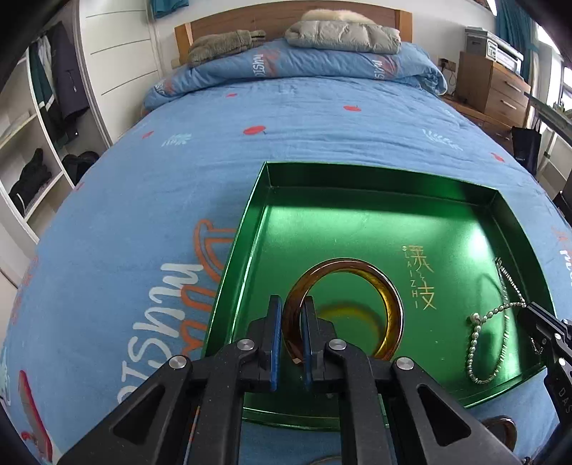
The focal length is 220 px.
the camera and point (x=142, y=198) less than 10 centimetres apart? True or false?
false
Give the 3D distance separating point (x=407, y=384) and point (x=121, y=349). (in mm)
The vector from point (x=407, y=384) to point (x=121, y=349) has a length of 208 millimetres.
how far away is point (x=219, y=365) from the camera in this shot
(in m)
In camera coordinates, point (x=219, y=365) has a depth of 0.066 metres.
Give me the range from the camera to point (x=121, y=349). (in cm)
The range from the camera to point (x=121, y=349) is 13.3 centimetres.
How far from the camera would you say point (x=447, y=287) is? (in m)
From the viewpoint of this photo, point (x=447, y=287) is 0.150 metres away.
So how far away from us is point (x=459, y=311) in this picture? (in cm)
The distance between the lens and point (x=459, y=311) is 13.5 centimetres.
